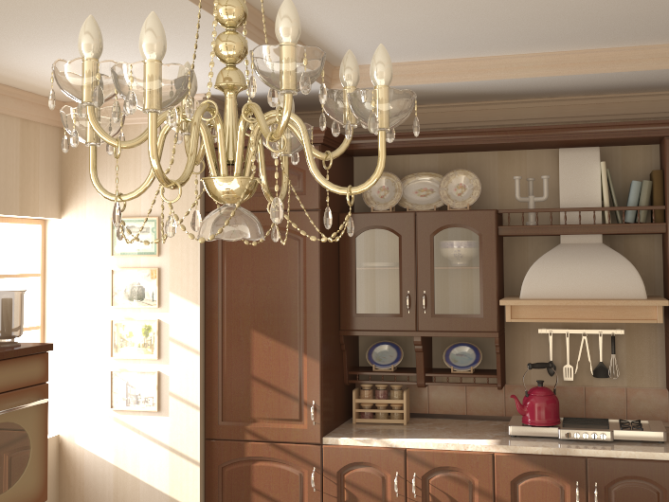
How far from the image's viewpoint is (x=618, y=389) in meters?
4.19

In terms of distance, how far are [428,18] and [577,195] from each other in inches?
54.4

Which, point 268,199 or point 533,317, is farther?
point 533,317

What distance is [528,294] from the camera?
3.98m

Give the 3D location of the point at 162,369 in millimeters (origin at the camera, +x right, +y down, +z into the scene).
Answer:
(-848, 586, 4235)

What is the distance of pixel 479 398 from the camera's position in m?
4.40

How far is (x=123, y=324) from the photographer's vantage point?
430 cm

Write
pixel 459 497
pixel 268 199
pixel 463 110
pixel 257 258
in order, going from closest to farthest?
pixel 268 199 → pixel 459 497 → pixel 257 258 → pixel 463 110

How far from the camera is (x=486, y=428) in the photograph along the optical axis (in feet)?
13.7

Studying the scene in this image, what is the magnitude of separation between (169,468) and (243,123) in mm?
3329

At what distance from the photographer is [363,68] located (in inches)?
157

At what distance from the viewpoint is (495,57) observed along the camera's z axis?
3780 millimetres

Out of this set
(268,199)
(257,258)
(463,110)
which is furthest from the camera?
(463,110)

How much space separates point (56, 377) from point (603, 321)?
2.74 meters

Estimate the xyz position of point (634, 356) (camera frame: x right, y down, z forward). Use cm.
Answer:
(151, 53, 418)

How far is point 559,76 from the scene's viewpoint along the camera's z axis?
12.3 ft

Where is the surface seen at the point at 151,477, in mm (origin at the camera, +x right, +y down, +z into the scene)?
(-901, 1117, 4248)

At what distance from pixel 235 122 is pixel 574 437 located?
302 cm

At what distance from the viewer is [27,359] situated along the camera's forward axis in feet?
11.1

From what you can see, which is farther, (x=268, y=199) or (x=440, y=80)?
(x=440, y=80)

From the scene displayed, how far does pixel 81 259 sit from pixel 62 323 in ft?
1.14

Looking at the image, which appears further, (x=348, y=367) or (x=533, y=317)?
(x=348, y=367)

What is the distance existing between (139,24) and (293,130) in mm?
1820
